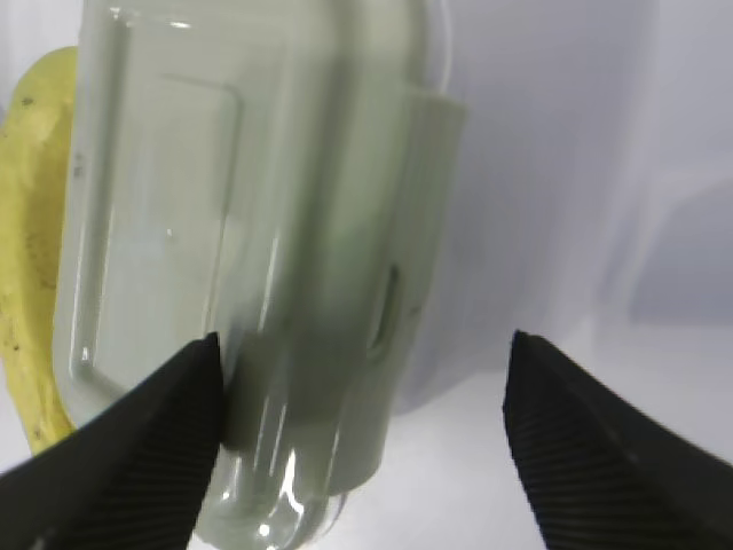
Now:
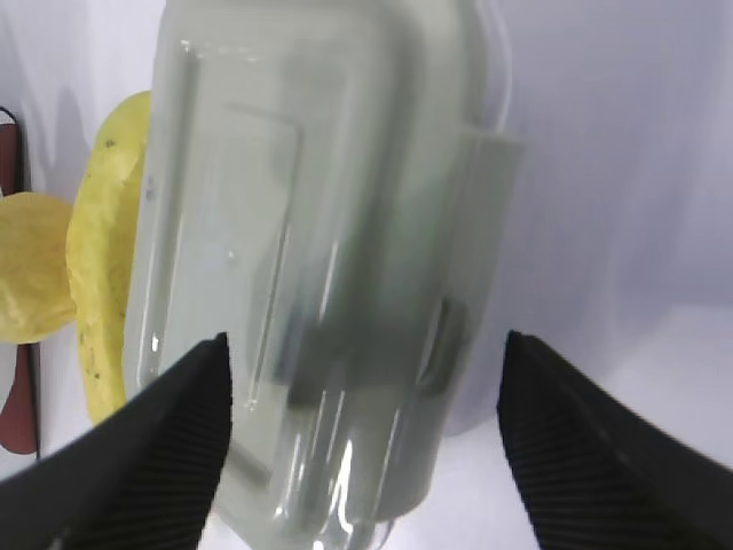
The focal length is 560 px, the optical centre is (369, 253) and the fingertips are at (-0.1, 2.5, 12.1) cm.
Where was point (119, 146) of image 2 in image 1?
[38, 104]
